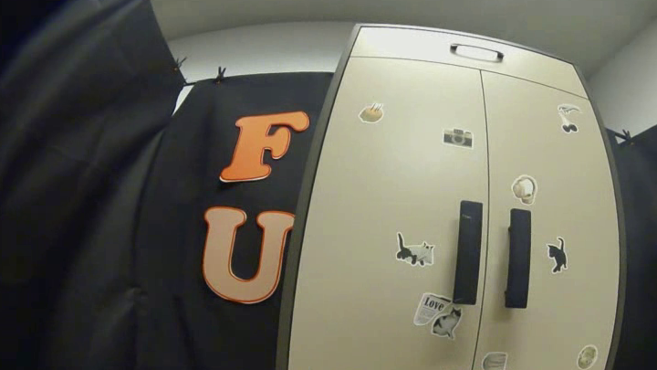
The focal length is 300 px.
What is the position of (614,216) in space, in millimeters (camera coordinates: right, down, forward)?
(464, 23, 308)

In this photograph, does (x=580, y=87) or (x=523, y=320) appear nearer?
(x=523, y=320)

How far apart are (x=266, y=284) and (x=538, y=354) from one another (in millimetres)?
760

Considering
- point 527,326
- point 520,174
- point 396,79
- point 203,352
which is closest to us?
point 527,326

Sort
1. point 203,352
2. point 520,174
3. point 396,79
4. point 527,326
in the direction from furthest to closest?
point 203,352, point 396,79, point 520,174, point 527,326

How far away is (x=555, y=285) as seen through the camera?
29.9cm

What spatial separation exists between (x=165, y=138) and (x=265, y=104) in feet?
1.324

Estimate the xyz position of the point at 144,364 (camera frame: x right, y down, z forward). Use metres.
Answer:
(-0.683, 0.616, 0.677)

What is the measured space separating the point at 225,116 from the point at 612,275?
1.261 meters

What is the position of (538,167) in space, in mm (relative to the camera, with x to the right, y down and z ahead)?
(325, -50, 378)

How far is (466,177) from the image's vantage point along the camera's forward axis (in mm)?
395

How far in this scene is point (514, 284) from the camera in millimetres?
287

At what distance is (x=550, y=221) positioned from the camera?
0.339 m

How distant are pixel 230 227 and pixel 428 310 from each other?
0.737 m

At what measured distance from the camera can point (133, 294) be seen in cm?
74.1

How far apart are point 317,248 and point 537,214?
32.9cm

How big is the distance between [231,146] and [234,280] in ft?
1.736

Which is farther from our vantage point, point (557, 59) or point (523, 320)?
point (557, 59)

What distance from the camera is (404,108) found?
18.34 inches

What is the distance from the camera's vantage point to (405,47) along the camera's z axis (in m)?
0.531

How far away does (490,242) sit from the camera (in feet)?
1.142

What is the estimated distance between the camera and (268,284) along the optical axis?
0.837 m
